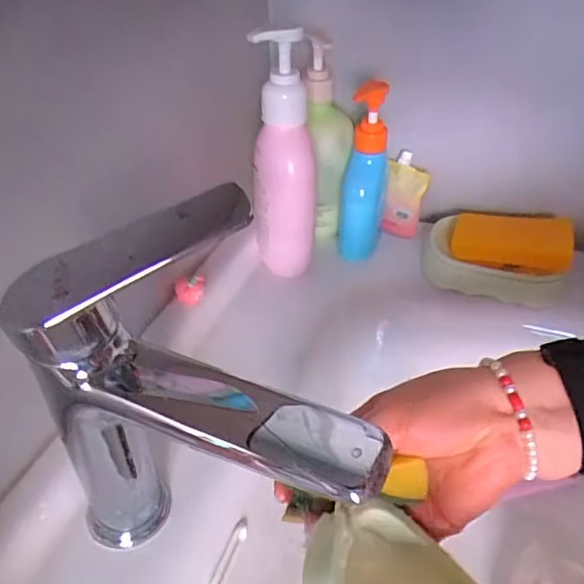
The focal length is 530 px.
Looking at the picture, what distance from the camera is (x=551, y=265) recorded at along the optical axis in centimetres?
48.4

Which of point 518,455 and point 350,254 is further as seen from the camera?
point 350,254

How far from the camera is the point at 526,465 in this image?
0.275 meters

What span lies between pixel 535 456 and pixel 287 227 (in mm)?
283

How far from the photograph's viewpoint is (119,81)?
0.513 m

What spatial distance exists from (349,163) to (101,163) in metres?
0.287

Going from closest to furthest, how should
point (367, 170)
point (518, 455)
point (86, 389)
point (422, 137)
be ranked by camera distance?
1. point (86, 389)
2. point (518, 455)
3. point (367, 170)
4. point (422, 137)

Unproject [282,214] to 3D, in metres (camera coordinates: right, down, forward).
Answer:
(-0.008, -0.070, 0.474)

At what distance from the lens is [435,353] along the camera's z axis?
526 mm

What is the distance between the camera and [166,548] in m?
0.329

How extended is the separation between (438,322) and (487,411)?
0.843 feet

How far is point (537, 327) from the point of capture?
20.06 inches

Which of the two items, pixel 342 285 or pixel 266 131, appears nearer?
pixel 266 131

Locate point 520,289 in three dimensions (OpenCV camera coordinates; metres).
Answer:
(0.214, -0.002, 0.494)

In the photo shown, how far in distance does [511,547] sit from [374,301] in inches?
9.64

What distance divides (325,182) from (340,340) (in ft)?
0.529

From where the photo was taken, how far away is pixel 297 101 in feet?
1.428

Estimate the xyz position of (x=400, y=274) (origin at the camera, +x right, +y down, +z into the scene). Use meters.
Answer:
(0.116, -0.019, 0.566)

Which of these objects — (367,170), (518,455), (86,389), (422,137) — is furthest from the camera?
(422,137)

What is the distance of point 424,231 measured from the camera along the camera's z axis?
1.939 feet

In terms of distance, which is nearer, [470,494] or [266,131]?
[470,494]

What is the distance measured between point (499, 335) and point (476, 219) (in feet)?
0.396

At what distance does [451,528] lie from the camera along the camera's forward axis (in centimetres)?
29.3
